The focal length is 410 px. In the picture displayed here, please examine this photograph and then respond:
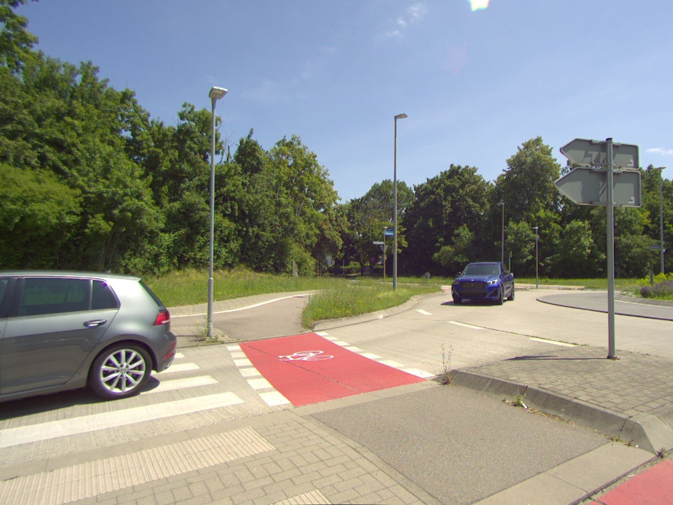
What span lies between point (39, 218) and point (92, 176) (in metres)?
3.09

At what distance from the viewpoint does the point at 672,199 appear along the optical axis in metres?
55.1

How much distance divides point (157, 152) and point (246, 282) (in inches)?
338

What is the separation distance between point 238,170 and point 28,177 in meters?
12.8

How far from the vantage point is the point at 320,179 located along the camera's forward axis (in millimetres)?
47105

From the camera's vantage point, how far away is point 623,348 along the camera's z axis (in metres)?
6.25

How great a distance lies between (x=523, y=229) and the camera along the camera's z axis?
50.2m

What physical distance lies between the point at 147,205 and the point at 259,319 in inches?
446

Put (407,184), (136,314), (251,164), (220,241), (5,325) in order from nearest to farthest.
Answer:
(5,325) < (136,314) < (220,241) < (251,164) < (407,184)

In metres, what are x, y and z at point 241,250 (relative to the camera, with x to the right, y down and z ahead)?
(-6.18, -0.11, 27.08)

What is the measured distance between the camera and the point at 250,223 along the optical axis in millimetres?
25953

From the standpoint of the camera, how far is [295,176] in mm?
40758

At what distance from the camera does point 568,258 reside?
1956 inches

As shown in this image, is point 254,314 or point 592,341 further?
point 254,314

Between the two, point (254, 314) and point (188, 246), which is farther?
point (188, 246)

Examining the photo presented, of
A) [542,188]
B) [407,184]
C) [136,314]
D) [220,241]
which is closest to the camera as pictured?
[136,314]

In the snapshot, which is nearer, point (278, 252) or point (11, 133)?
point (11, 133)

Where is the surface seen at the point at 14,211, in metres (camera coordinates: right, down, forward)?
(-11.48, -1.39, 14.95)

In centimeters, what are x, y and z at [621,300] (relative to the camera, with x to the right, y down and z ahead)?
(1009, 163, 1445)

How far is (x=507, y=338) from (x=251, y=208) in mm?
20281

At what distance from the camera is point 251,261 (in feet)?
89.7

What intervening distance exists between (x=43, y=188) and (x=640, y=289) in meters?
21.8

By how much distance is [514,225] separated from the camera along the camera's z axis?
5070cm
